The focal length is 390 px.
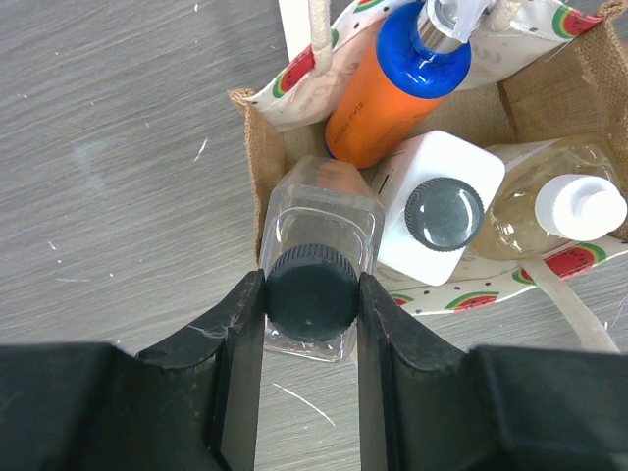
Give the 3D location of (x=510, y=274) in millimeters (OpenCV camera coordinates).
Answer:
(121, 23, 235)

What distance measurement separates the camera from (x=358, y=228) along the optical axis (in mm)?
166

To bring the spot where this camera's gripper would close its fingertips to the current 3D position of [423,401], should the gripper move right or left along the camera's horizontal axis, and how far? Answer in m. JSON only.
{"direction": "right", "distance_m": 0.018}

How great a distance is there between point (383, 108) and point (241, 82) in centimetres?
16.7

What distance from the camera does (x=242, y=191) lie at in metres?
0.365

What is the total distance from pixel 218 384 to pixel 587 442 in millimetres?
59

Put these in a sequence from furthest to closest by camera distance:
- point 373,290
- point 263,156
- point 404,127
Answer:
point 404,127, point 263,156, point 373,290

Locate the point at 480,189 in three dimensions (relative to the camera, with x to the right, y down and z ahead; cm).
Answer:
(8.3, -2.4, 19.2)

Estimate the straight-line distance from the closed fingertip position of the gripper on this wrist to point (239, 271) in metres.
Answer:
0.242

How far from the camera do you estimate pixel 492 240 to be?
0.216m

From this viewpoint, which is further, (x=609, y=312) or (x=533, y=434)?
(x=609, y=312)

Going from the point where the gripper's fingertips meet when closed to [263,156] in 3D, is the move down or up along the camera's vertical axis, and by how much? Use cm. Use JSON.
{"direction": "up", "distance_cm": 6.4}

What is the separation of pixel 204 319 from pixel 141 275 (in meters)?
0.327

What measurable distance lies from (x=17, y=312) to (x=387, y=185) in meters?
0.412

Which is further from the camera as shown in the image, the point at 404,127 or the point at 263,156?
the point at 404,127

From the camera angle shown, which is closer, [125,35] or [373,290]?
[373,290]

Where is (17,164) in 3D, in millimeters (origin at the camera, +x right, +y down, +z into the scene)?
(-292, -72, 374)

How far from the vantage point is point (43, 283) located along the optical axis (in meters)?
0.396

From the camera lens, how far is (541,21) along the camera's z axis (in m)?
0.199

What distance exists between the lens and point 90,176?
14.62 inches

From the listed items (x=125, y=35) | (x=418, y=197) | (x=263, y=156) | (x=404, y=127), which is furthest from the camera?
(x=125, y=35)

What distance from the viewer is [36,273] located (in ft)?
1.294

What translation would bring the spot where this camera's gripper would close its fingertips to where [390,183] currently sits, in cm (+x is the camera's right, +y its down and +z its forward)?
(4.9, -5.0, 8.7)

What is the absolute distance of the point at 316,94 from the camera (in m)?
0.259

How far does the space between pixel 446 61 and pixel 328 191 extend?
0.099 metres

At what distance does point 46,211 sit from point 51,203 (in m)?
0.010

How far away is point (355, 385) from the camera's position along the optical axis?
39.6cm
